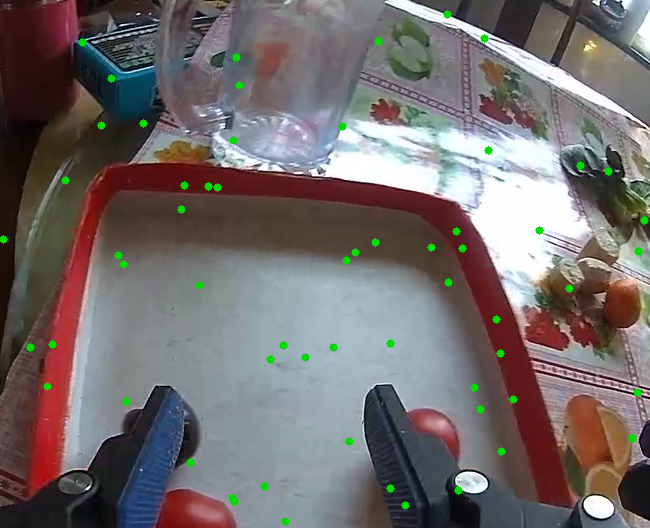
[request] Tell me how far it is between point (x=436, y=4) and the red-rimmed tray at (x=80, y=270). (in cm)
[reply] Just about 153.6 cm.
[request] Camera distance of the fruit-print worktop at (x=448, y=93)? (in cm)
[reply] Around 39.3 cm.
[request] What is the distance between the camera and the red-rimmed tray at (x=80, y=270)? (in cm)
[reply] The depth is 16.9 cm.
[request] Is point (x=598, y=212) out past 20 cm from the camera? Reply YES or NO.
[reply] YES
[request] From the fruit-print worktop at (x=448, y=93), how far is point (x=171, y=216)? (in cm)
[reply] approx 29.6 cm
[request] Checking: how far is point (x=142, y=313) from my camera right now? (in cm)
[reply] I'd estimate 18.6 cm.
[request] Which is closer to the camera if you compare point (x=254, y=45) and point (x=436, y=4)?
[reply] point (x=254, y=45)
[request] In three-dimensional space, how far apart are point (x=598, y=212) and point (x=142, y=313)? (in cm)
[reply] About 41.1 cm apart.
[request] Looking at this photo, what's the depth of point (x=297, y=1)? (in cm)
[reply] 18.8 cm, roughly.
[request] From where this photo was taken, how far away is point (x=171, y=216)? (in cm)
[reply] I'd say 21.8 cm.
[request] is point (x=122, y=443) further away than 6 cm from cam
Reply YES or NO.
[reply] YES
